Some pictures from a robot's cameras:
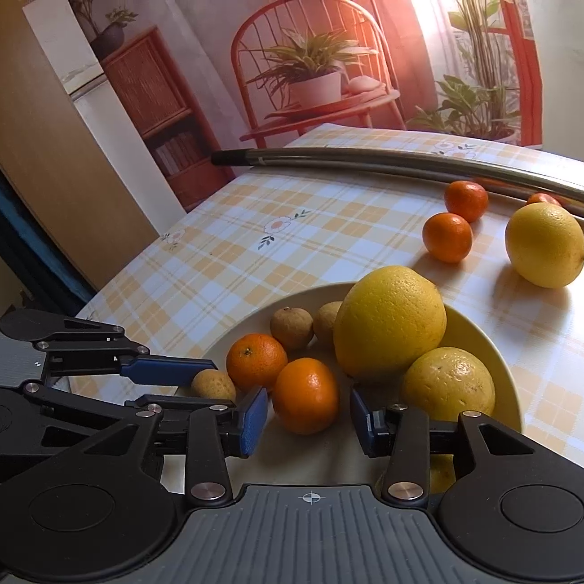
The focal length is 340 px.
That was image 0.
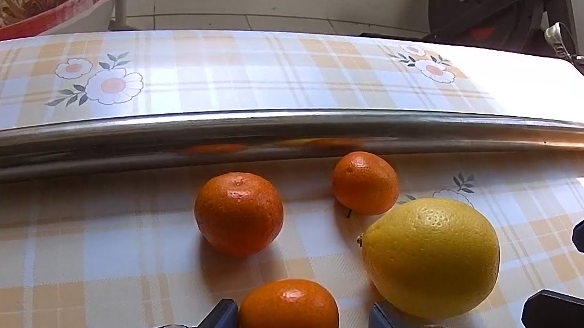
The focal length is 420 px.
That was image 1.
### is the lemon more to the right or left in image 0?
right

